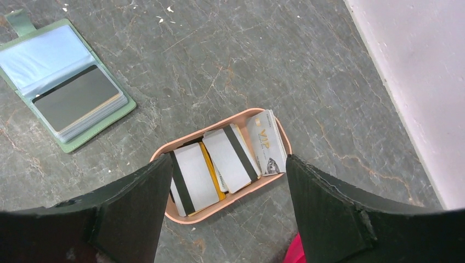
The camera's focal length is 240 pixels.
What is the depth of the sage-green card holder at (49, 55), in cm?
29.6
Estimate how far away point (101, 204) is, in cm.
7.3
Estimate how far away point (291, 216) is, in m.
0.360
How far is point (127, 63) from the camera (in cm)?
33.8
